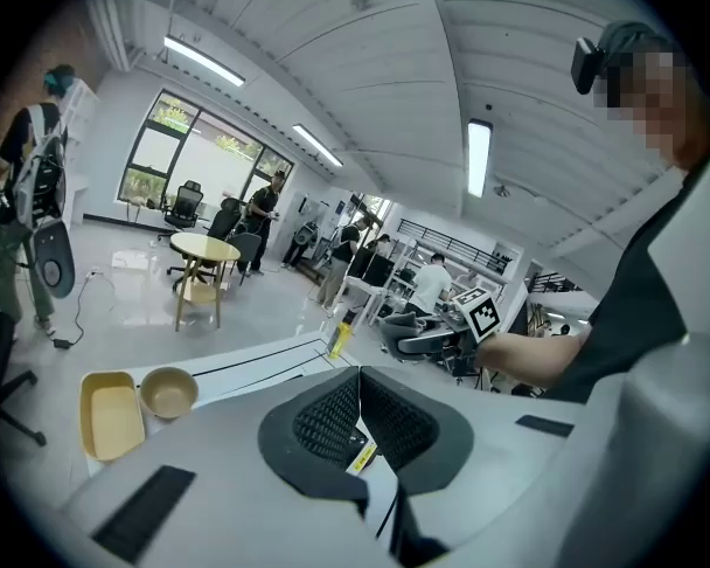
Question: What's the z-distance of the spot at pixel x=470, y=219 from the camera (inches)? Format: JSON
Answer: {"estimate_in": 129.8}

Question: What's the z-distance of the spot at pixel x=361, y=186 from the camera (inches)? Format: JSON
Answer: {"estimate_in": 177.5}

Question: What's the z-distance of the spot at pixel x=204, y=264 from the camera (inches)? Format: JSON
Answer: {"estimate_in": 69.5}

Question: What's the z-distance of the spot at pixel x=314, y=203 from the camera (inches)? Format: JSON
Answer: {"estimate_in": 182.6}

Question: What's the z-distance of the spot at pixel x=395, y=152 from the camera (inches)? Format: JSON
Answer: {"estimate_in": 99.6}

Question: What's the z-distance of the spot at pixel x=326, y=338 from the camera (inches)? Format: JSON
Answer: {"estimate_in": 30.5}

